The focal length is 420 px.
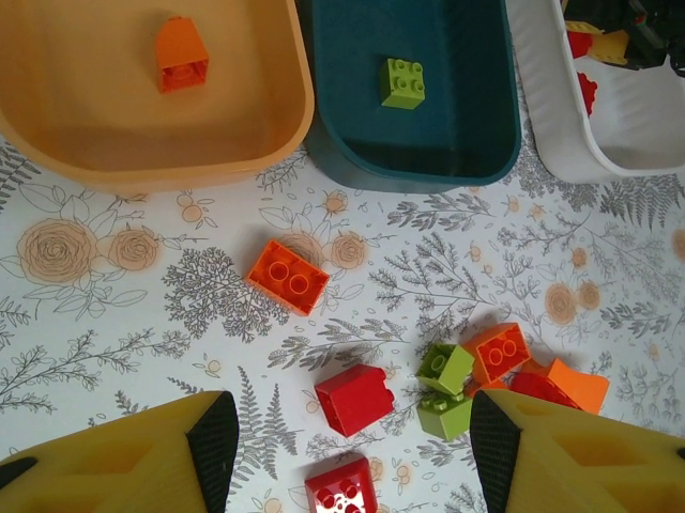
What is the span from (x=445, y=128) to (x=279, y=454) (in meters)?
0.294

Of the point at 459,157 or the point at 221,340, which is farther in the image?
the point at 459,157

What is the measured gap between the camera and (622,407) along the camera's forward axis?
404 mm

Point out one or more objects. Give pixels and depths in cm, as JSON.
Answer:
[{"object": "orange tub", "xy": [273, 128], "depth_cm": 29.3}, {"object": "teal tub", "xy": [487, 160], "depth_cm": 33.1}, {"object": "table", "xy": [108, 300], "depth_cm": 25.3}]

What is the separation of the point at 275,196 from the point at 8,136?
0.154 metres

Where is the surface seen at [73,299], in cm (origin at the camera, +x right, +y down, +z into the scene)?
(-16.3, 2.5, 24.6)

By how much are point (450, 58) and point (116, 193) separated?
11.86 inches

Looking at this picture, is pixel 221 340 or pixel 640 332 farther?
pixel 640 332

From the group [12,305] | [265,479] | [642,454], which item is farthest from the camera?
[265,479]

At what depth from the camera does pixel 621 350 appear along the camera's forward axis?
41.6 cm

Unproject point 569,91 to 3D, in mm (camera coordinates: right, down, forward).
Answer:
(194, -144, 358)

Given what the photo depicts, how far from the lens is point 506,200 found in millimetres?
388

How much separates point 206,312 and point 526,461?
0.786 ft

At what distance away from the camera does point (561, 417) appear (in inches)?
2.91

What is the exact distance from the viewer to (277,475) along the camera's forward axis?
27.5 centimetres

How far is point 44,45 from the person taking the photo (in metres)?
0.257

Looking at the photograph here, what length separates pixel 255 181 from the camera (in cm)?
30.0

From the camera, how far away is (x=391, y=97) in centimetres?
33.4
